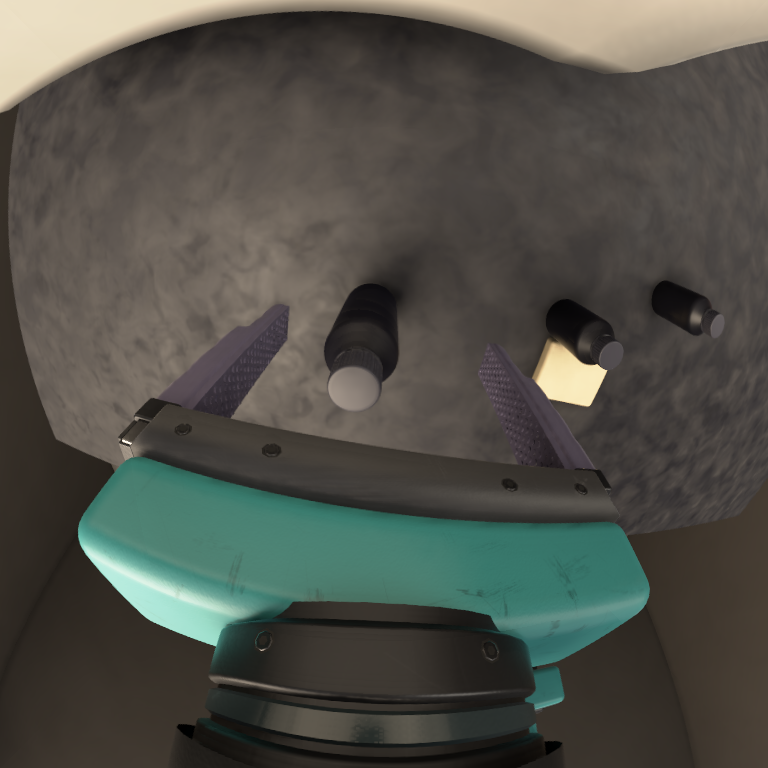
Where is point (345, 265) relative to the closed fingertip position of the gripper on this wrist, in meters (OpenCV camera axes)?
(-0.034, -0.070, 0.051)

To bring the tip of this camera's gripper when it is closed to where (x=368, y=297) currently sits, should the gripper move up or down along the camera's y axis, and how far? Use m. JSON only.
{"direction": "up", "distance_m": 0.031}

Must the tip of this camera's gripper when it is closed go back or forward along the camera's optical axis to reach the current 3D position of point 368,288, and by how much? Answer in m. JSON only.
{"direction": "forward", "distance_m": 0.037}

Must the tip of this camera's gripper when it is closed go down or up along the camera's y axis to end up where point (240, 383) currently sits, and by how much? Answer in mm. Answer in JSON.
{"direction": "down", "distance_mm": 28}

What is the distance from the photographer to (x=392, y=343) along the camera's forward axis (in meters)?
0.180

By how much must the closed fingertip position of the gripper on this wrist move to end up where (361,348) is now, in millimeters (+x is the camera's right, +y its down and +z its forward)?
(-13, 10, -42)

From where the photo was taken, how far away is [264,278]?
26.2cm

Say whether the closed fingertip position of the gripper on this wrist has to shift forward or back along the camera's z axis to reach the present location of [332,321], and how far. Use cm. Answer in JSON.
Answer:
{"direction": "forward", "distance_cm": 7.5}

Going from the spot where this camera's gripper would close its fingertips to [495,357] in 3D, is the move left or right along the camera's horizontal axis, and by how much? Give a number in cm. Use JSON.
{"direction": "right", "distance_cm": 6.4}

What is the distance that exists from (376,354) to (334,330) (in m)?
0.028

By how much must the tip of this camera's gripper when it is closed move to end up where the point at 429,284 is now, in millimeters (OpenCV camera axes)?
(36, -55, 57)

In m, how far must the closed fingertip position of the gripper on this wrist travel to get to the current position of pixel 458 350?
0.108

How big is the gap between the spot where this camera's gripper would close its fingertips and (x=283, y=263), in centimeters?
12.5

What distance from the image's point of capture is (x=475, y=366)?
0.983 ft

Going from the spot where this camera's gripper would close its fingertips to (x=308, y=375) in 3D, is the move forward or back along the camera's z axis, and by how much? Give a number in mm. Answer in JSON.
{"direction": "forward", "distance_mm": 102}

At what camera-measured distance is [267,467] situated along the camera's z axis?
2.63 inches

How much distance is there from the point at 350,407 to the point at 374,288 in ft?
0.401

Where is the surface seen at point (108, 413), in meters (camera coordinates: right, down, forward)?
(-0.386, 0.041, 0.344)

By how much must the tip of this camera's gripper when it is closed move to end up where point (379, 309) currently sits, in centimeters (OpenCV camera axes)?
(-0.5, -1.8, -0.6)

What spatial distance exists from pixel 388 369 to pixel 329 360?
0.111 feet
